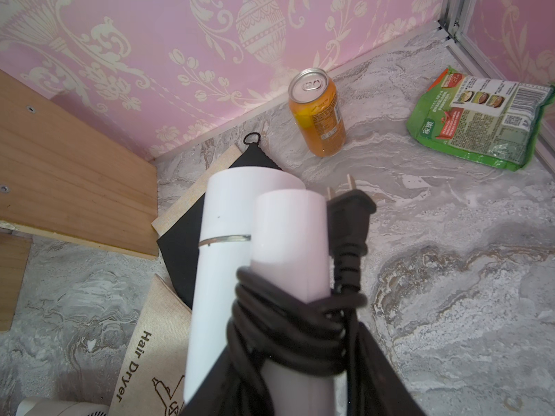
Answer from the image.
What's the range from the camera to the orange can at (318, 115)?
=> 29 cm.
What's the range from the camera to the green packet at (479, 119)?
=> 28 cm.
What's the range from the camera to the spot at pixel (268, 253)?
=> 9 cm.
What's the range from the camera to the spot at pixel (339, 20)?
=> 39 cm.
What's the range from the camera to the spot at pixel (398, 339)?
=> 26 cm.
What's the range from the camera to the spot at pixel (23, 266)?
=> 60 cm.
